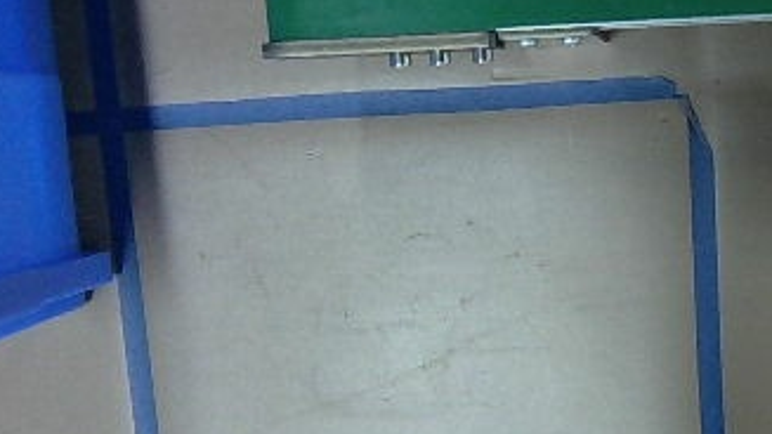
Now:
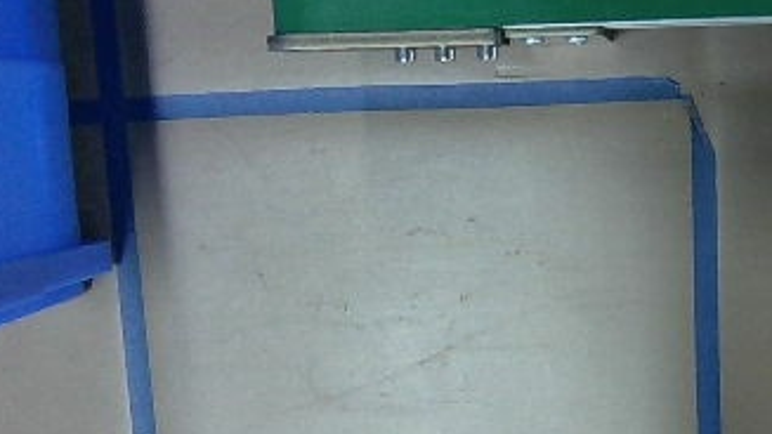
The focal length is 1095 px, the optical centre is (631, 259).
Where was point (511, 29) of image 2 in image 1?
[504, 32]
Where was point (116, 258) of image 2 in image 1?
[117, 268]
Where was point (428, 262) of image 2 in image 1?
[428, 267]
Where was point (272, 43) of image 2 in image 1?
[267, 51]
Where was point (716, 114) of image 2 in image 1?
[713, 113]
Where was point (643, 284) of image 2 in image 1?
[643, 284]
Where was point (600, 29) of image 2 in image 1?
[594, 30]
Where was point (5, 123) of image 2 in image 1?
[3, 136]
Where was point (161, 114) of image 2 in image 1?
[158, 123]
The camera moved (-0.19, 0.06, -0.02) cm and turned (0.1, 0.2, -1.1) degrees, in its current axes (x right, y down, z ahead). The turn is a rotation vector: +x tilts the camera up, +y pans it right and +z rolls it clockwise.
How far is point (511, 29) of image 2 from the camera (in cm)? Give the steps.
In image 1: (504, 32)
Lens distortion: small
Without the rotation = (504, 32) rotated by (-0.1, -0.2, 1.1) degrees = (505, 31)
Disparity in x = 505 - 511 = -6 px, too small to triangulate
Estimated depth ≈ 36.9 cm
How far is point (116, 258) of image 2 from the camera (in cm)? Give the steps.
In image 1: (117, 268)
Lens distortion: small
Without the rotation = (117, 268) rotated by (-0.1, -0.2, 1.1) degrees = (112, 260)
Disparity in x = 112 - 116 = -4 px, too small to triangulate
Estimated depth ≈ 45.4 cm
